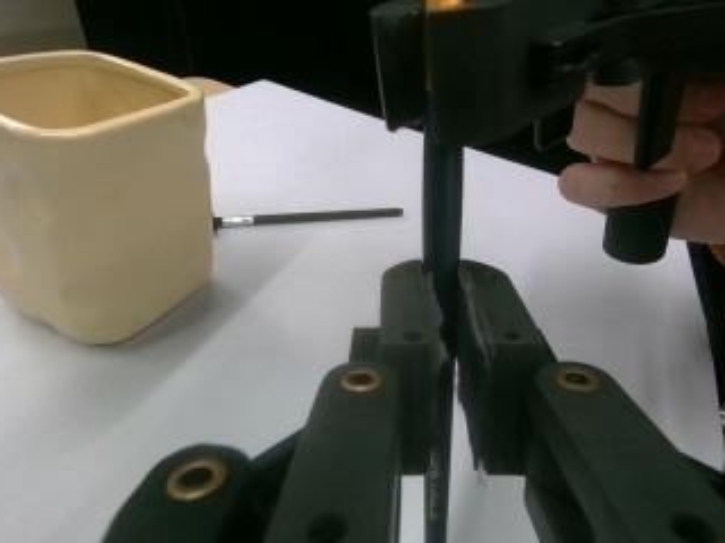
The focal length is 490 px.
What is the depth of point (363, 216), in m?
0.37
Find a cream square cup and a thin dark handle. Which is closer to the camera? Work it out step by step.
Cream square cup: at (73, 191), depth ~ 17.7 cm
Thin dark handle: at (440, 204), depth ~ 8.5 cm
Comparison: 8.5 < 17.7
Answer: thin dark handle
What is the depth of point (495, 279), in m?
0.09
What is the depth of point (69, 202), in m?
0.18
